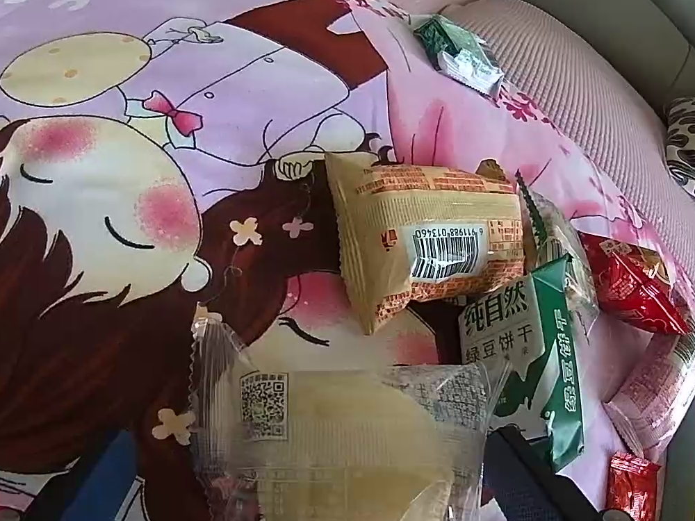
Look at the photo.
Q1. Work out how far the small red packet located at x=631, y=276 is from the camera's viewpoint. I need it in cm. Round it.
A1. ~18 cm

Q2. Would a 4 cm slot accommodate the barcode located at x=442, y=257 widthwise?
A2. yes

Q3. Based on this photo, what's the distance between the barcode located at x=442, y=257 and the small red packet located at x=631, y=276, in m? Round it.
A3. ~0.13 m

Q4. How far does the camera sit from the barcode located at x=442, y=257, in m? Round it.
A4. ~0.14 m

